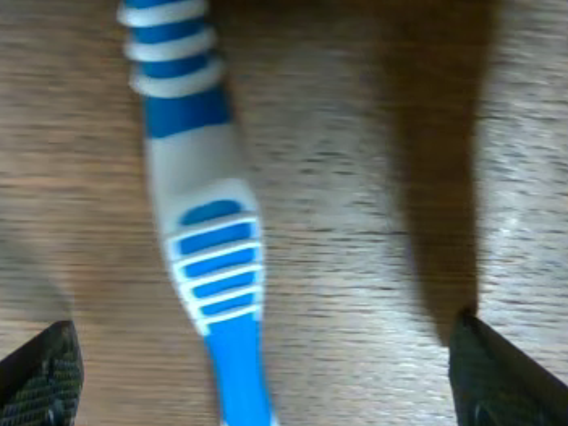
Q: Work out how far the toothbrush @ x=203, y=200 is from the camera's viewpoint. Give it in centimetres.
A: 6.2 centimetres
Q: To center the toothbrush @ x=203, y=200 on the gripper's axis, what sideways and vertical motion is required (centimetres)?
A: 0.5 centimetres left, then 4.1 centimetres up
